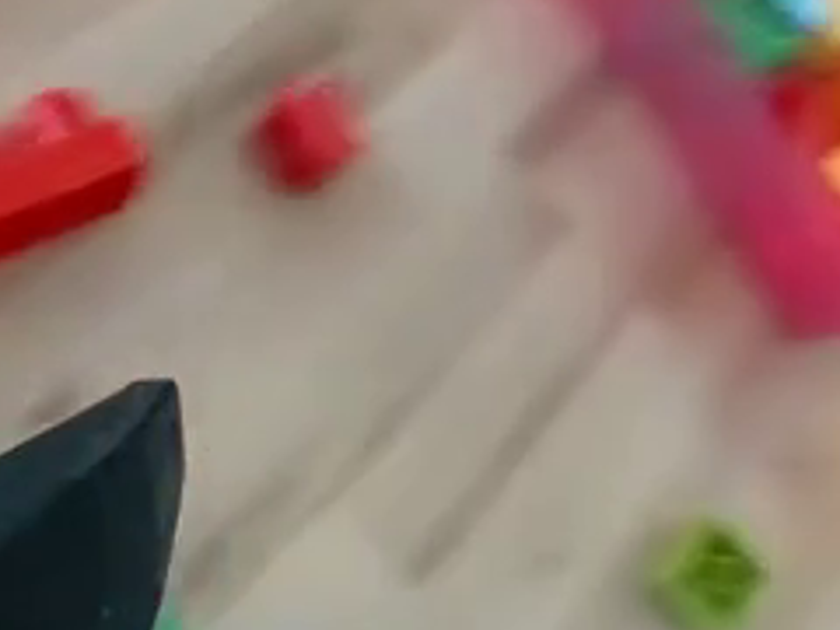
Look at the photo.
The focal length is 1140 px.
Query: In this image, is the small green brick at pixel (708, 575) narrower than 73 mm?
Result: Yes
